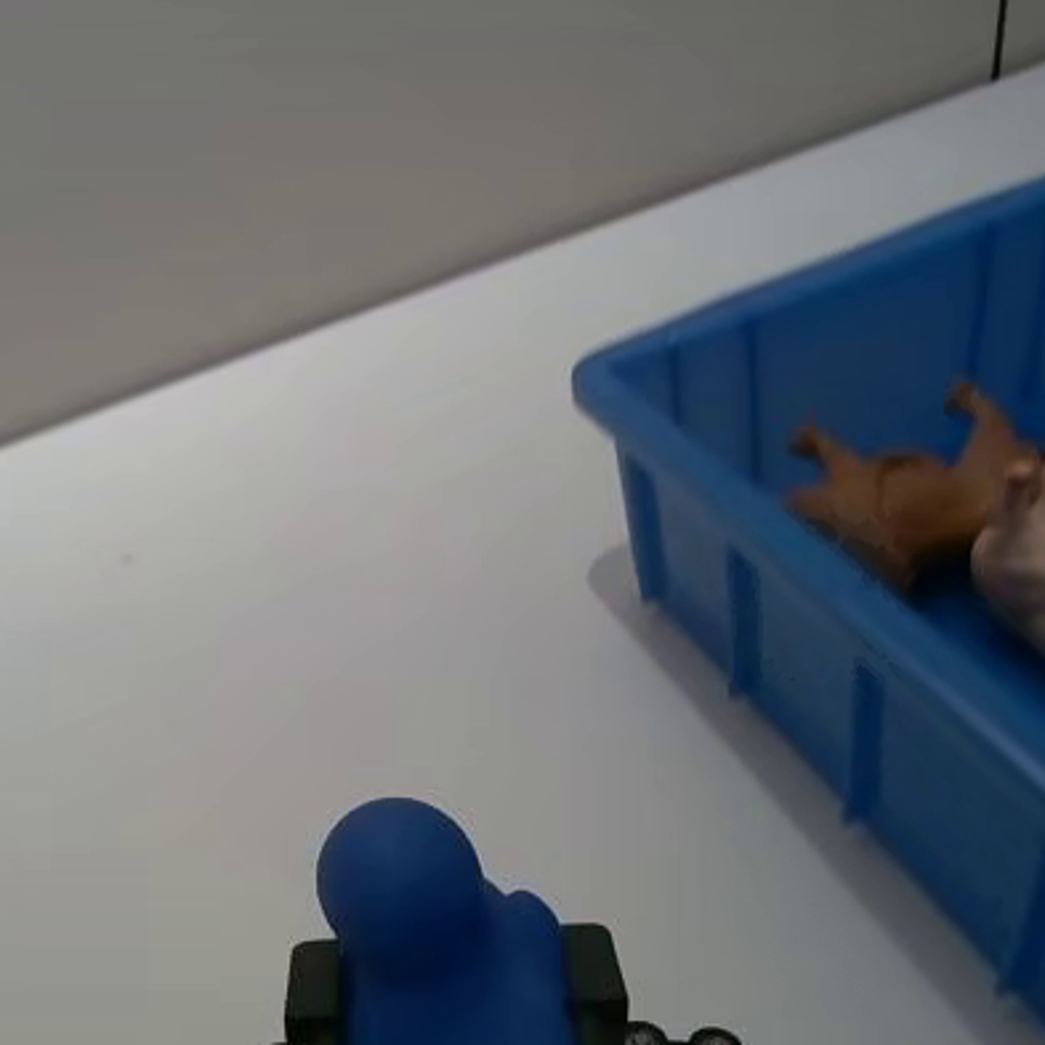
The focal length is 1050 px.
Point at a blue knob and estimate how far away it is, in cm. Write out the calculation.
Location: (434, 979)
Edges: (343, 993), (564, 961)
Apparent size = √((564 − 343)² + (993 − 961)²) = 223 px
Real size ≈ 3.6 cm
Depth = focal length × real size ÷ apparent size = 1050 × 3.6 ÷ 223 = 17.0 cm
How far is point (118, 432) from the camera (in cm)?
45.0
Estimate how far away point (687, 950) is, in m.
0.211
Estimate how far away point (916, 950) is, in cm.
20.0
